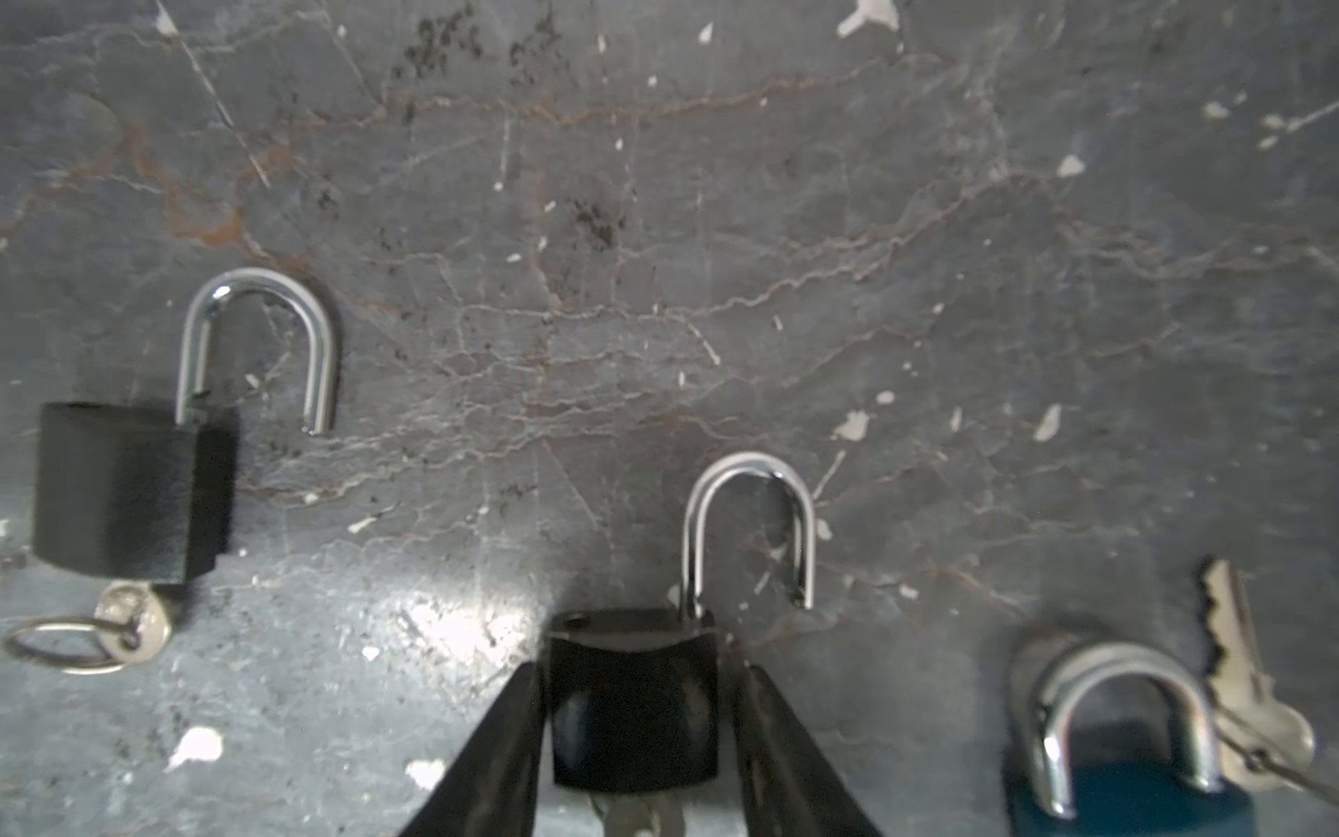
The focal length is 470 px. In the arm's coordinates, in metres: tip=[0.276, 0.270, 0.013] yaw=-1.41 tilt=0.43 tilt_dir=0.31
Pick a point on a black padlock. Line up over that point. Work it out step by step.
Black padlock: pixel (633, 713)
Where the gripper would land: (635, 686)
Gap right in the picture: about 0.000 m
Gap up in the picture: about 0.003 m
Picture right, in the arm's axes = (cos(yaw), sin(yaw)) = (cos(-1.41), sin(-1.41)) = (0.160, -0.987)
Picture up, in the arm's axes = (-sin(yaw), cos(yaw)) = (0.987, 0.160)
Move = gap right * picture right + gap up * picture up = 0.000 * (0.160, -0.987) + 0.003 * (0.987, 0.160) = (0.003, 0.000) m
New position = tip + move = (0.276, 0.270) + (0.003, 0.000) = (0.279, 0.270) m
Distance to move = sqrt(0.003^2 + 0.000^2) = 0.003 m
Already lined up (within 0.02 m)? 0.003 < 0.02, so yes
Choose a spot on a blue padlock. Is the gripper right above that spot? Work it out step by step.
Blue padlock: pixel (1130, 804)
Where the gripper would land: (635, 686)
Gap right in the picture: about 0.092 m
Gap up in the picture: about -0.015 m
Picture right, in the arm's axes = (cos(yaw), sin(yaw)) = (cos(-1.41), sin(-1.41)) = (0.160, -0.987)
Picture up, in the arm's axes = (-sin(yaw), cos(yaw)) = (0.987, 0.160)
Move = gap right * picture right + gap up * picture up = 0.092 * (0.160, -0.987) + (-0.015) * (0.987, 0.160) = (0.000, -0.093) m
New position = tip + move = (0.276, 0.270) + (0.000, -0.093) = (0.276, 0.177) m
Distance to move = sqrt(0.000^2 + (-0.093)^2) = 0.093 m
Lined up (within 0.02 m)? 0.093 >= 0.02, so no
